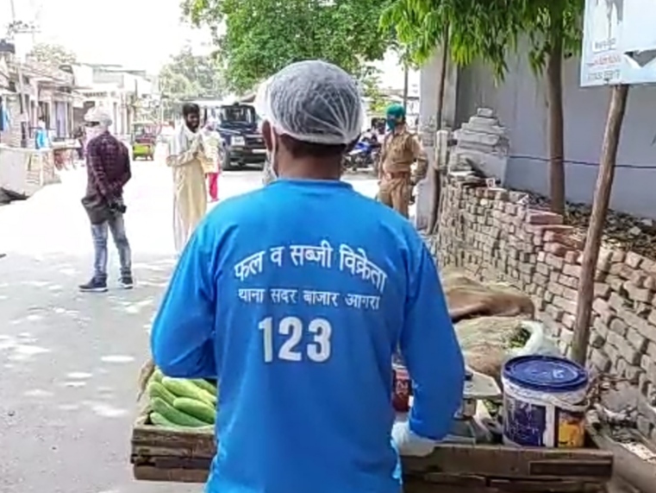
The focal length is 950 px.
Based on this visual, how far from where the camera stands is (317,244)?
1815 mm

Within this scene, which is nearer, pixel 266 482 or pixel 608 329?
pixel 266 482

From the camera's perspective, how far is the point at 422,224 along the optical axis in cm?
1145

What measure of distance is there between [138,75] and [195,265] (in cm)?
6151

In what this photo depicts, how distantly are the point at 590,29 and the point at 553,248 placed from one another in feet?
6.35

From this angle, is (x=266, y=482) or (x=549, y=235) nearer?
(x=266, y=482)

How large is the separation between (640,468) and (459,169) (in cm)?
594

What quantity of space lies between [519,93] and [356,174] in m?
13.7

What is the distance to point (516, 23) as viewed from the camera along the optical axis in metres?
6.77

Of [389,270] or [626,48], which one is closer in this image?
[389,270]

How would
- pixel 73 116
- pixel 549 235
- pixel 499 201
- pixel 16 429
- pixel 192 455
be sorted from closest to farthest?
pixel 192 455 < pixel 16 429 < pixel 549 235 < pixel 499 201 < pixel 73 116

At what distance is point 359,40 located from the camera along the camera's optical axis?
1922 cm

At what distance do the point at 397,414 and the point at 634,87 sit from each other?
5.69m

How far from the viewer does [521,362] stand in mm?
2696

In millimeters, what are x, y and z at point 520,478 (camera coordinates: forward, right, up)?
(2546, 517, -624)

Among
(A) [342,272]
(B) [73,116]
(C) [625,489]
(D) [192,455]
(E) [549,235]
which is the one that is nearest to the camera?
(A) [342,272]

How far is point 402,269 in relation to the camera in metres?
1.85

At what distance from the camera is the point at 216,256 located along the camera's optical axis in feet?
6.03

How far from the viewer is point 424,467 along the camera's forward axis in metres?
2.53

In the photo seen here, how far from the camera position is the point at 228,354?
6.14ft

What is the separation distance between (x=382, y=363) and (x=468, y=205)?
21.6 feet

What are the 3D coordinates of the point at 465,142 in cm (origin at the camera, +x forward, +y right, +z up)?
(963, 140, 105)

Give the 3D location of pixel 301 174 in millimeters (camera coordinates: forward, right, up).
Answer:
(1897, -54, 144)
